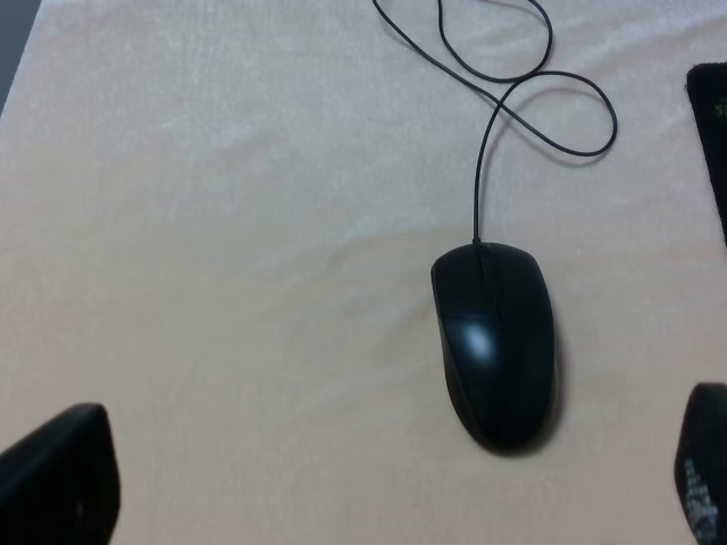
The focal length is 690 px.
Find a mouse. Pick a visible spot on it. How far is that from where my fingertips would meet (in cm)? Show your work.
Where the fingertips would meet: at (388, 444), depth ≈ 12.4 cm
Mouse: at (491, 292), depth ≈ 34.8 cm
Ahead = object depth − fingertip depth = 34.8 − 12.4 = 22.4 cm
Right of the fingertips ≈ 5.8 cm
Down from the fingertips ≈ -2.2 cm
Total distance = √(ahead² + right² + down²) = √(22.4² + 5.8² + (-2.2)²) = 23.2 cm
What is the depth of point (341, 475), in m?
0.333
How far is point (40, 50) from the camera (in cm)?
48.1
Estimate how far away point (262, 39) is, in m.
0.483
